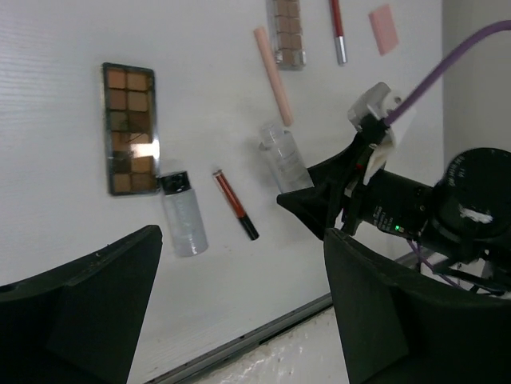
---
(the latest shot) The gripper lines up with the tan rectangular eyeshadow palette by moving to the left.
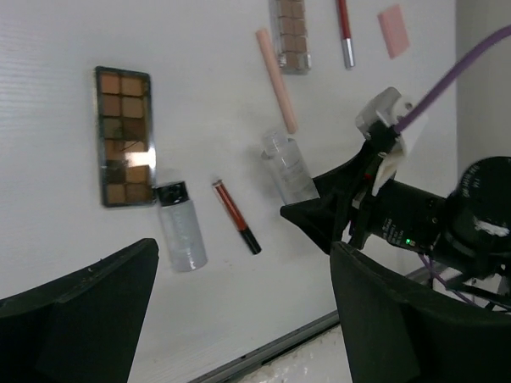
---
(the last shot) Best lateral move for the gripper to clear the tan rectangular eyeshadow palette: right.
